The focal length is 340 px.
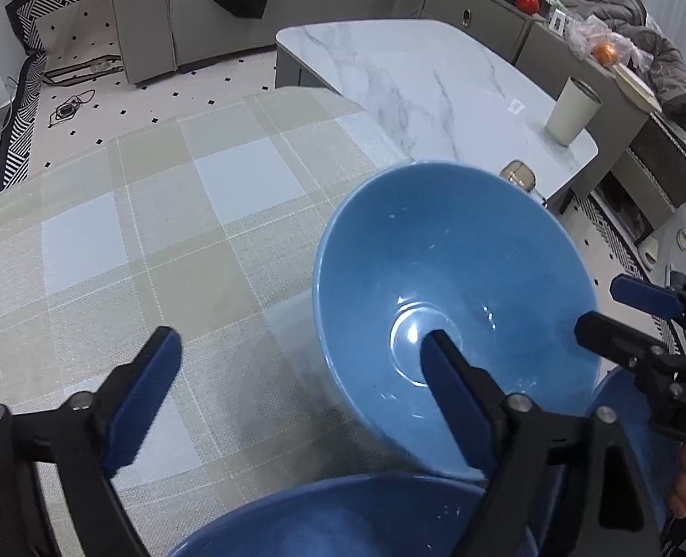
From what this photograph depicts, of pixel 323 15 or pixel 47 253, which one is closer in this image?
pixel 47 253

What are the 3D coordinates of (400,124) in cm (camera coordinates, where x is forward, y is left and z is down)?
(62.1, -12.1, -30.3)

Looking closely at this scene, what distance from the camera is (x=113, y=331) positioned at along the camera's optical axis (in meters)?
0.245

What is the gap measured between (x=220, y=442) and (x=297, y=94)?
43.3 centimetres

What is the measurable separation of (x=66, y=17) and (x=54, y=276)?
8.230ft

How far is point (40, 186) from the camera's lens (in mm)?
278

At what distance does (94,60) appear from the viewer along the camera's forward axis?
4.198 ft

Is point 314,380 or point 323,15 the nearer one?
point 314,380

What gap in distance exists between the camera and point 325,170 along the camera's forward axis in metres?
0.361

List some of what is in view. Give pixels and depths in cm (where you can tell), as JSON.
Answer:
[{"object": "darker blue bowl", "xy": [339, 549]}, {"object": "counter", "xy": [117, 223], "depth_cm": 28.6}, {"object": "light blue bowl", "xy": [449, 295]}]

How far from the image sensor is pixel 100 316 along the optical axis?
0.248m

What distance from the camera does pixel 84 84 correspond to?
1196 mm

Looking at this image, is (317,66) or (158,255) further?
(317,66)

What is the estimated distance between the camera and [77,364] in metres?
0.223

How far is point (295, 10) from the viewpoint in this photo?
132.5 centimetres

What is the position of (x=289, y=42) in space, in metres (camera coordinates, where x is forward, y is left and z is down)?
(0.717, 0.121, -0.607)

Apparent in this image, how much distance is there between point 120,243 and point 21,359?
0.535 feet

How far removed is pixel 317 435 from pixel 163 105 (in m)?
1.474
